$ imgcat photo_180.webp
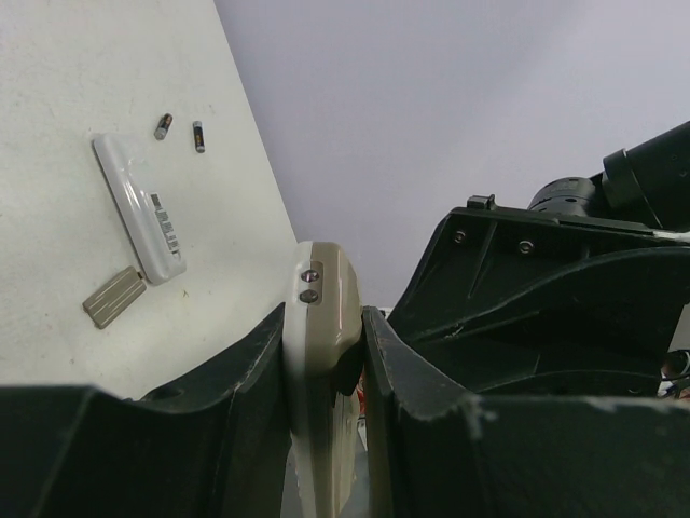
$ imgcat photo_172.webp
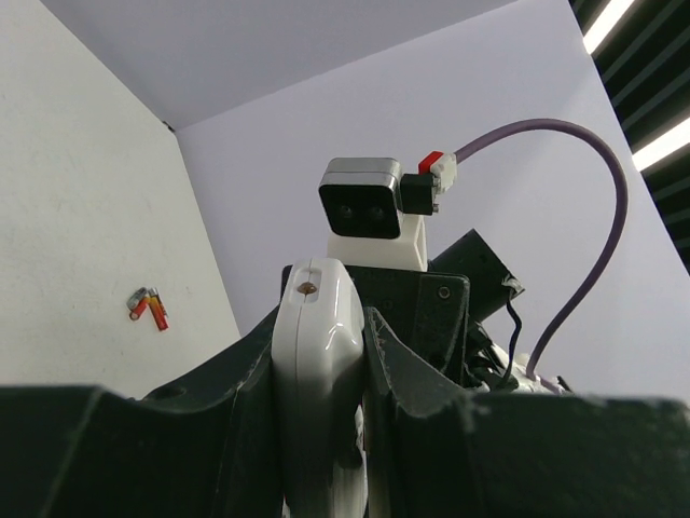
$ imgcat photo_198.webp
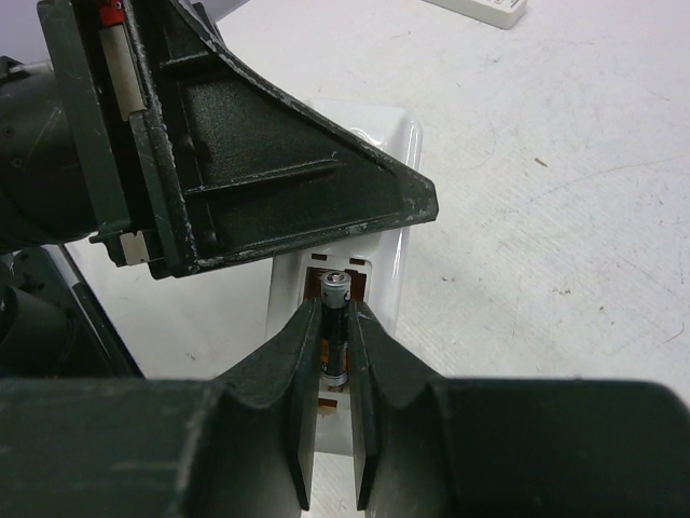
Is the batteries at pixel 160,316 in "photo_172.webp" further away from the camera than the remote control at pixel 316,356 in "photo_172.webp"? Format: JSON {"answer": true}
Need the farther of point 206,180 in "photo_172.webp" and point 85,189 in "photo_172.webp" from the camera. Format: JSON {"answer": "point 206,180 in \"photo_172.webp\""}
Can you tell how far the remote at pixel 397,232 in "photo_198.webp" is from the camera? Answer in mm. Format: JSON {"answer_mm": 151}
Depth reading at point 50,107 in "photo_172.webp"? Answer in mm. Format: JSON {"answer_mm": 467}
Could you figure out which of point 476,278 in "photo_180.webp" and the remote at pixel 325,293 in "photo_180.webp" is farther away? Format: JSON {"answer": "point 476,278 in \"photo_180.webp\""}
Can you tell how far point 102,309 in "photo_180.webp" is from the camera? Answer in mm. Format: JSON {"answer_mm": 307}
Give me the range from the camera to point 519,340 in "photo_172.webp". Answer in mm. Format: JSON {"answer_mm": 824}
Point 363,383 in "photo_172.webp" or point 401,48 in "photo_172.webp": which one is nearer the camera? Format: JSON {"answer": "point 363,383 in \"photo_172.webp\""}
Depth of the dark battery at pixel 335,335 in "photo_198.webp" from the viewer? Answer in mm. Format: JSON {"answer_mm": 144}
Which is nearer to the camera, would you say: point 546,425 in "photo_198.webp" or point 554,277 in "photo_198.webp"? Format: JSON {"answer": "point 546,425 in \"photo_198.webp\""}
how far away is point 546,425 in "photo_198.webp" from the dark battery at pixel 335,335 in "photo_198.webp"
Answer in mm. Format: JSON {"answer_mm": 114}
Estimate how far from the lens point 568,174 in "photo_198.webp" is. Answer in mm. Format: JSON {"answer_mm": 335}
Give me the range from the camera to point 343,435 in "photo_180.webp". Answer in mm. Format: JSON {"answer_mm": 136}
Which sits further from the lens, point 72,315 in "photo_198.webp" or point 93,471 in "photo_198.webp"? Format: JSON {"answer": "point 72,315 in \"photo_198.webp\""}
